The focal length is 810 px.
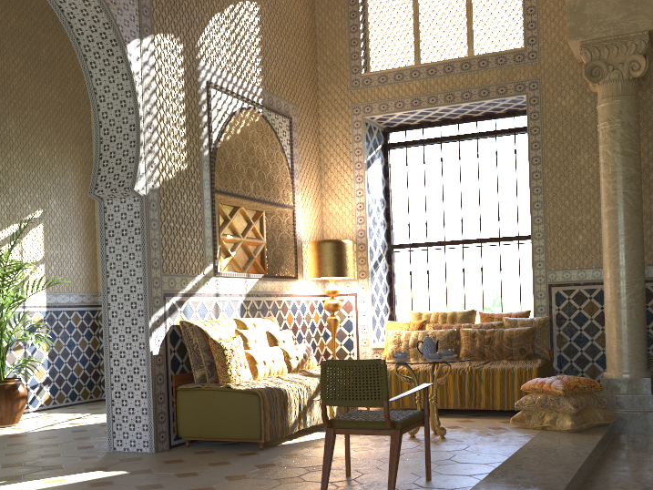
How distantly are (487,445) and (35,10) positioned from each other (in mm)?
11796

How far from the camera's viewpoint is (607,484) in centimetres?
771

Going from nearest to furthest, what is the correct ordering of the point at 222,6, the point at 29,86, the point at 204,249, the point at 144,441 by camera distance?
the point at 144,441 → the point at 204,249 → the point at 222,6 → the point at 29,86

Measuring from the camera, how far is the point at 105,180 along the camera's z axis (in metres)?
9.99

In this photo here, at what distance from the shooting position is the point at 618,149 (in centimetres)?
1144

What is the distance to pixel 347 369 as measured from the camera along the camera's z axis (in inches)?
278

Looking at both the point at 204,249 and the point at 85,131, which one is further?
the point at 85,131

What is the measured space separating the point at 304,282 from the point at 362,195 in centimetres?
187

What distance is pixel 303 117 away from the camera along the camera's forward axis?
14.0 metres

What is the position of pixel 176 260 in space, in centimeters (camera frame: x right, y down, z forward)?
(-191, 21, 1038)

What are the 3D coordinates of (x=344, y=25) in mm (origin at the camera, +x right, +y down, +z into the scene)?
(327, -3805, 14442)

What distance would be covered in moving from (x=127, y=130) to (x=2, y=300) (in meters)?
4.28

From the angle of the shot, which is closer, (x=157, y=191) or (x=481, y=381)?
(x=157, y=191)

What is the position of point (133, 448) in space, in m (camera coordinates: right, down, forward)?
(-2.35, 2.48, 9.75)

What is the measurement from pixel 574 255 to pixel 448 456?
202 inches

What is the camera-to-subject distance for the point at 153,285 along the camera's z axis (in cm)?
991

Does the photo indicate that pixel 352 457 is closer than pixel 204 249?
Yes

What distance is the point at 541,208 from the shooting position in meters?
12.8

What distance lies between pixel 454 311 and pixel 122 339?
559 centimetres

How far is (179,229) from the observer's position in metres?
10.5

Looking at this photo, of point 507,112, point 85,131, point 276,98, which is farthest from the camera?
point 85,131

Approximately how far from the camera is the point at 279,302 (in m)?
12.8

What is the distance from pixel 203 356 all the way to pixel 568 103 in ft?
22.8
